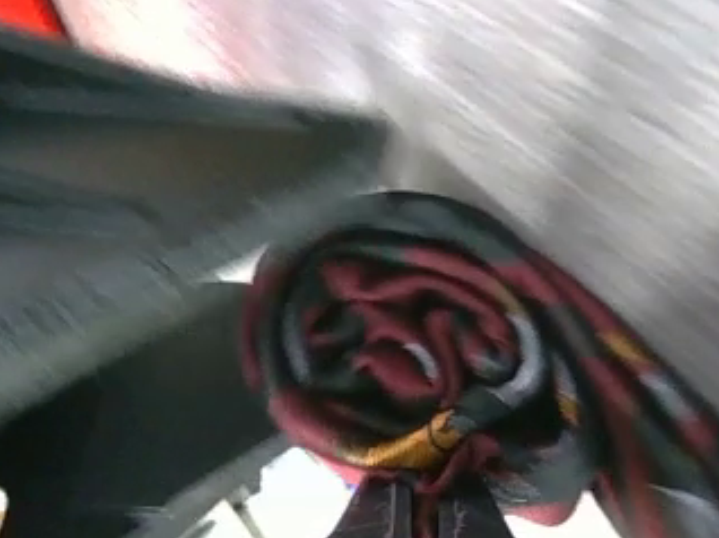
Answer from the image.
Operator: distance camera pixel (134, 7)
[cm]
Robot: roughly 25.4 cm
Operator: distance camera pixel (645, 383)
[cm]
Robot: roughly 11.1 cm
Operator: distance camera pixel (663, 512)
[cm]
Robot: roughly 11.1 cm
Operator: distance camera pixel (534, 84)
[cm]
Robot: roughly 10.4 cm
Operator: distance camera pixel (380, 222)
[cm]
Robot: roughly 13.9 cm
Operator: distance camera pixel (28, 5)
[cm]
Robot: roughly 35.4 cm
